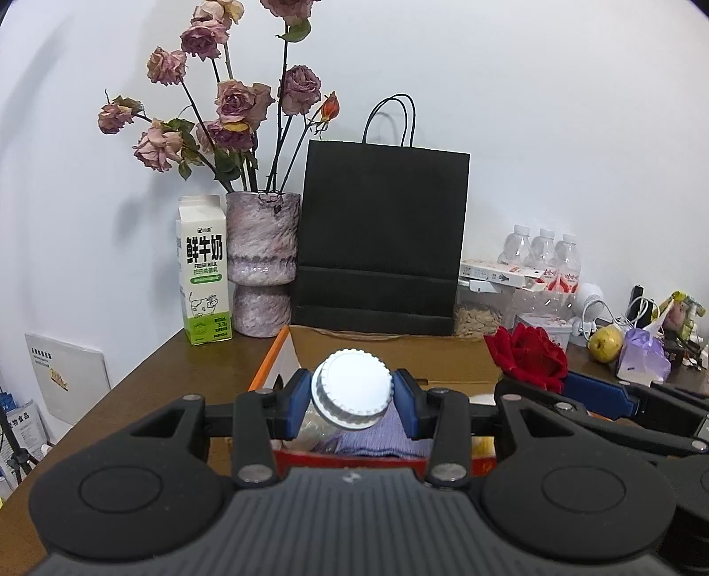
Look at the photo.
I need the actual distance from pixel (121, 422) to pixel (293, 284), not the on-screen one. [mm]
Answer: I get 343 millimetres.
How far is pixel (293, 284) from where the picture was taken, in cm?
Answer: It's 54.0 centimetres away.
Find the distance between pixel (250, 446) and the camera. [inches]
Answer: I'd say 2.7 inches.
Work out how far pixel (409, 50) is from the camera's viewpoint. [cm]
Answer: Approximately 51.1 centimetres.
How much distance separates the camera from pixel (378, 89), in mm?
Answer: 537 millimetres or so.
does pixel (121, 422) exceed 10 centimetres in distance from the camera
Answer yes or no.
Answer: yes
